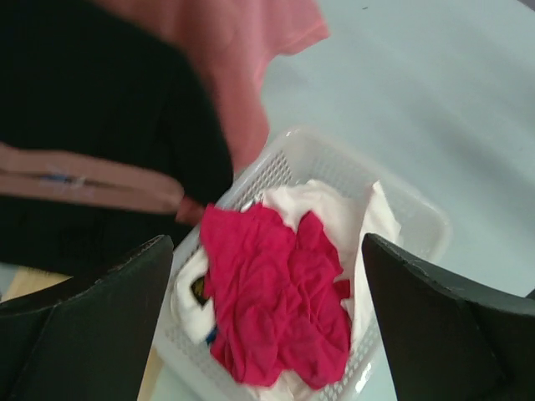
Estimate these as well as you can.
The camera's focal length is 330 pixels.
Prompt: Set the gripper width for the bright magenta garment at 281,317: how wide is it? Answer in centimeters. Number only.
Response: 17.3

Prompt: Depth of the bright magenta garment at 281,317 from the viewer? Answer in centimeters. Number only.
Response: 40.2

